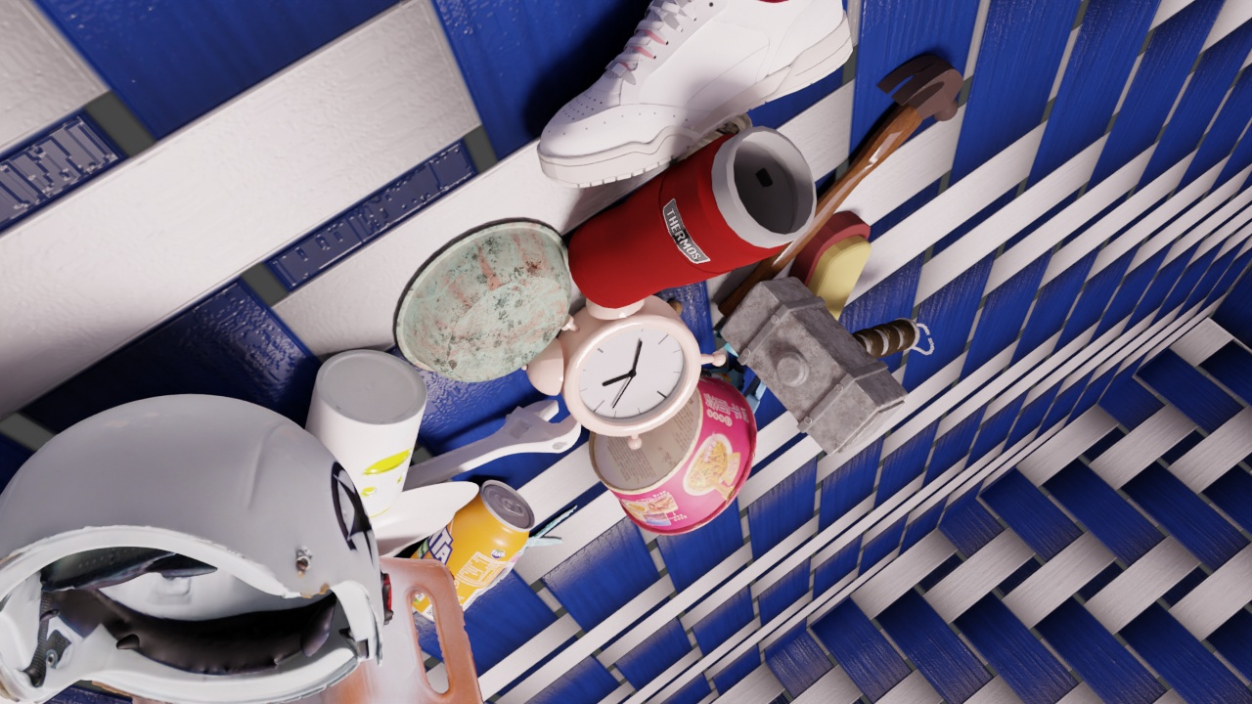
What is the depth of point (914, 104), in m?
0.883
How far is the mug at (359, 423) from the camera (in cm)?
67.9
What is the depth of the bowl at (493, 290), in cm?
70.8
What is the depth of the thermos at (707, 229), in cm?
65.3
